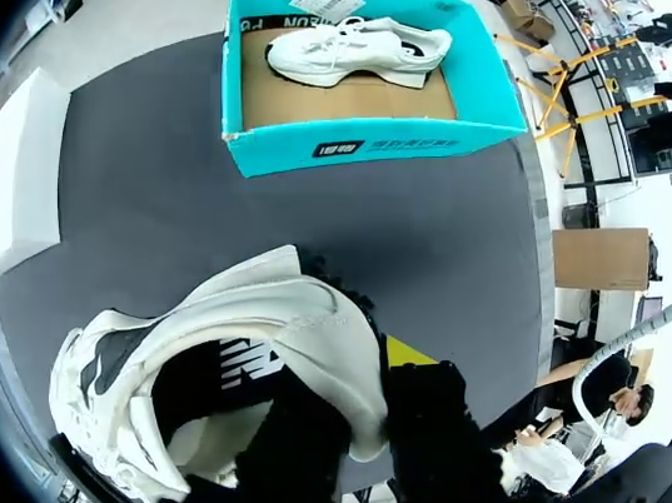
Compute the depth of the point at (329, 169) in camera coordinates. It's roughly 38.2 cm from the lens.
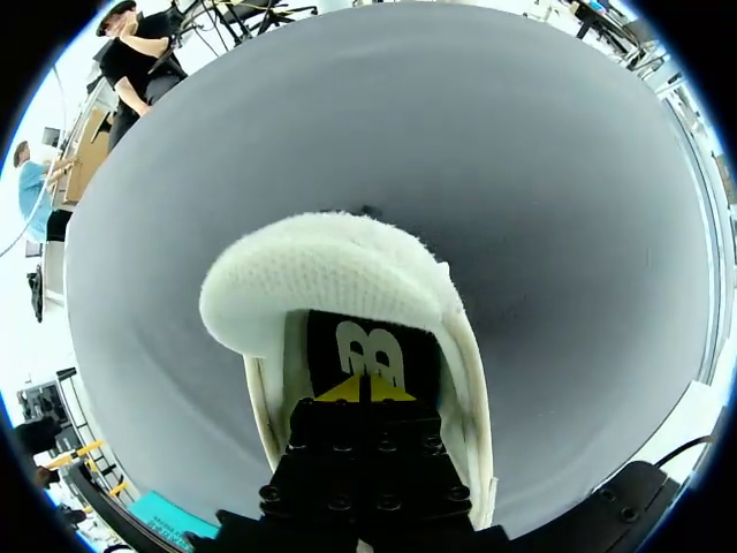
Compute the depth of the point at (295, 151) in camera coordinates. It's roughly 15.2 cm from the lens.
